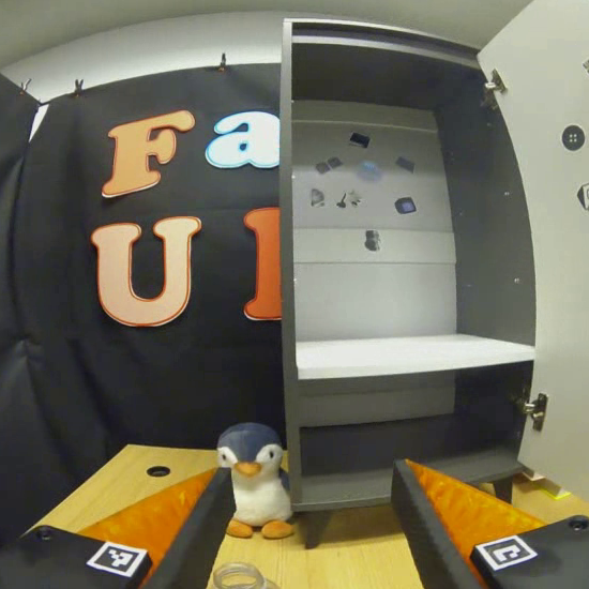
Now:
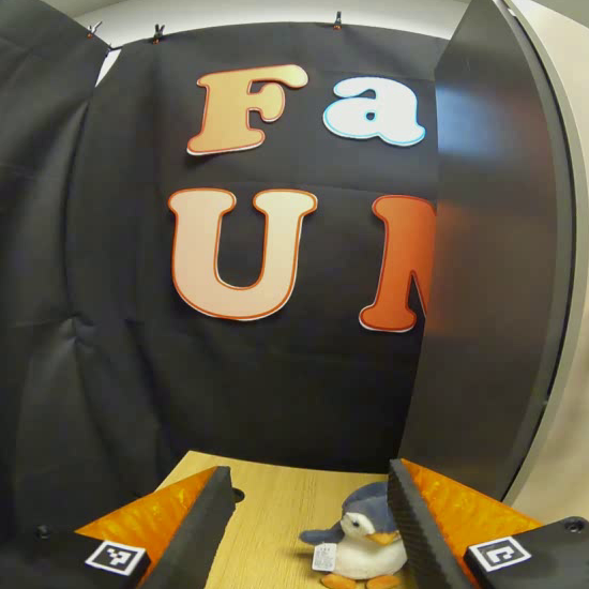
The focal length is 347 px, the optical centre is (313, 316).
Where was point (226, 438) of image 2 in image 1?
[154, 430]
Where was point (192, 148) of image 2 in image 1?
[105, 191]
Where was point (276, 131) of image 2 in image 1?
[169, 170]
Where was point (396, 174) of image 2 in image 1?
[263, 191]
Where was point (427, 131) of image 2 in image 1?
[285, 152]
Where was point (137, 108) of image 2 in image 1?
[63, 160]
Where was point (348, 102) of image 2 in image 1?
[226, 137]
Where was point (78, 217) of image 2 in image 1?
[24, 255]
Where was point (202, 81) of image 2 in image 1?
[112, 133]
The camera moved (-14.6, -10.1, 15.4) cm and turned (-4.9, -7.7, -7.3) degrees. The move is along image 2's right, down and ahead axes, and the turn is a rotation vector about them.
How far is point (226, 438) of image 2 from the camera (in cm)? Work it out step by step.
In image 1: (154, 430)
Lens distortion: too large to triangulate
Depth ≈ 79.7 cm
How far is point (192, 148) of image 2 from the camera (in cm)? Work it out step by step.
In image 1: (105, 191)
Lens distortion: too large to triangulate
Depth ≈ 68.5 cm
